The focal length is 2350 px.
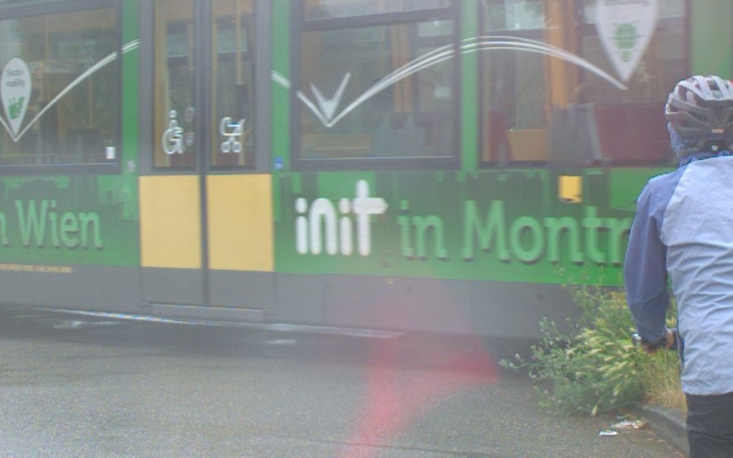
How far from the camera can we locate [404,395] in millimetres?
13215

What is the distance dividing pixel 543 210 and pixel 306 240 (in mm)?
2181

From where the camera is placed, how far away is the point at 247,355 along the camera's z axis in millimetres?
15974

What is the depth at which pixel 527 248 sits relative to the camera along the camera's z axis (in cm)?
1348

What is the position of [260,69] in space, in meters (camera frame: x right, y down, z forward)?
(-0.69, -1.03, 15.24)

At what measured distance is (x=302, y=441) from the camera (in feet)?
38.0

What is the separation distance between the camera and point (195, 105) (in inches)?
626

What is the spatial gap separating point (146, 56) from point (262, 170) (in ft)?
5.30

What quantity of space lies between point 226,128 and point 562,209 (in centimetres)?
324

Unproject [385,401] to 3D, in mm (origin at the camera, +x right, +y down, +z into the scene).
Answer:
(103, 959, 13198)

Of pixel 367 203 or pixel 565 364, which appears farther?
pixel 367 203

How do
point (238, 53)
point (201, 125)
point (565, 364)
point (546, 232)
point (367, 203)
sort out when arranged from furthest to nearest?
point (238, 53)
point (201, 125)
point (367, 203)
point (546, 232)
point (565, 364)

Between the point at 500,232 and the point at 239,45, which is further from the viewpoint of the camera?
the point at 239,45

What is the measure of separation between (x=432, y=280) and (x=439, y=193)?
0.53 metres

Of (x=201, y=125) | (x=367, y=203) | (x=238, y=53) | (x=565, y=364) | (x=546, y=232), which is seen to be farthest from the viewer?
(x=238, y=53)

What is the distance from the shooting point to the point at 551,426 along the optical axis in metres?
11.9

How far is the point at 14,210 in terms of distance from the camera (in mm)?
17904

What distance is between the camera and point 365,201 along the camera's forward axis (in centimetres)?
1463

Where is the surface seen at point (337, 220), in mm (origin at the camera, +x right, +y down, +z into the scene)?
(-188, -55, 14840)

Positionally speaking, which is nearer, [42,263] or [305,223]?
[305,223]

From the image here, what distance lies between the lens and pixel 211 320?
15.8m

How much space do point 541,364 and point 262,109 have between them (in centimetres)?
384

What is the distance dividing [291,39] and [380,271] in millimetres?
1718
